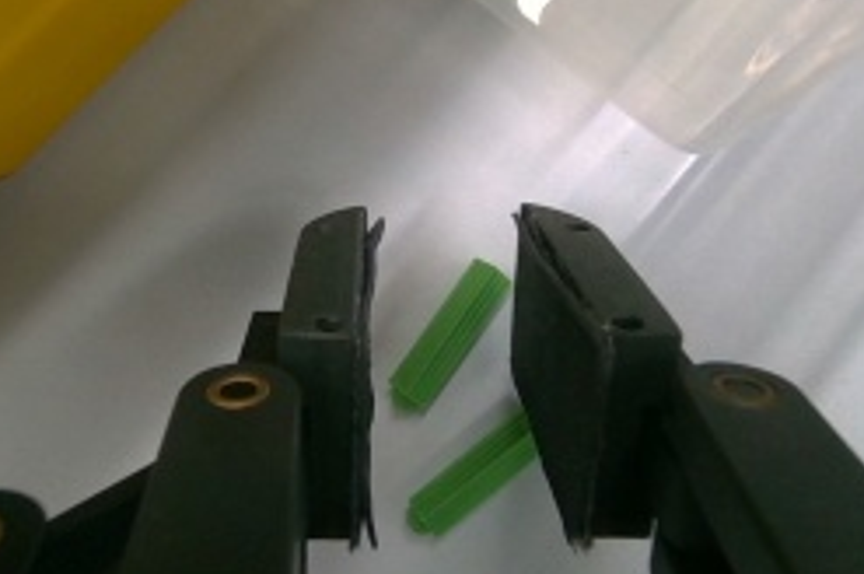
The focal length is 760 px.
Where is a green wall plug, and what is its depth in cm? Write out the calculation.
Location: (452, 334)
Edge pixels: (399, 409), (497, 268)
Size in pixels = √((497 - 399)² + (409 - 268)²) = 172 px
Real size ≈ 2.6 cm
Distance from the camera = focal length · real size / size in pixels = 760 · 2.6 / 172 = 11.5 cm
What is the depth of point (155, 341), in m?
0.12
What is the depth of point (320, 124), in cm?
12.7
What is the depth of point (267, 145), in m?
0.13
